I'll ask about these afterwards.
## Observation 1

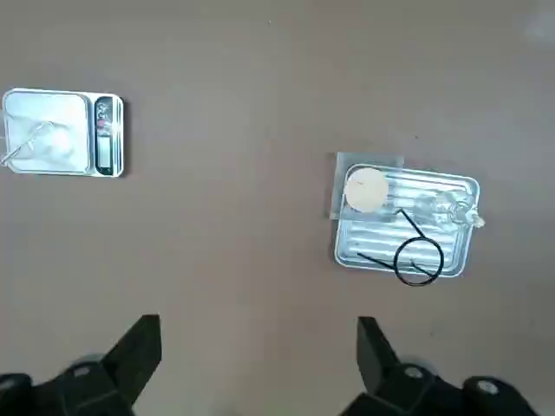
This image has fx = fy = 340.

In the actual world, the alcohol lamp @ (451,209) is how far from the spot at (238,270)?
42.9cm
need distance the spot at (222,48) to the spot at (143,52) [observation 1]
14.3cm
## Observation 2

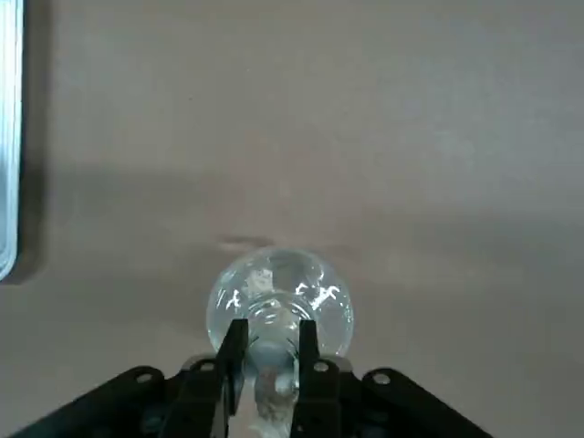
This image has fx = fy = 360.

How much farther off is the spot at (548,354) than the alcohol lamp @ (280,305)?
9.2cm
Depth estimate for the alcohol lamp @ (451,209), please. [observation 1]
64.5cm
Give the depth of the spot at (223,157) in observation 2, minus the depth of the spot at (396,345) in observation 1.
-46.8cm
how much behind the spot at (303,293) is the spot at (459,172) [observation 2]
3.7cm
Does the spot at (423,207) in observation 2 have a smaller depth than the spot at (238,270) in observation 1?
Yes
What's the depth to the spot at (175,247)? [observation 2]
23.2cm
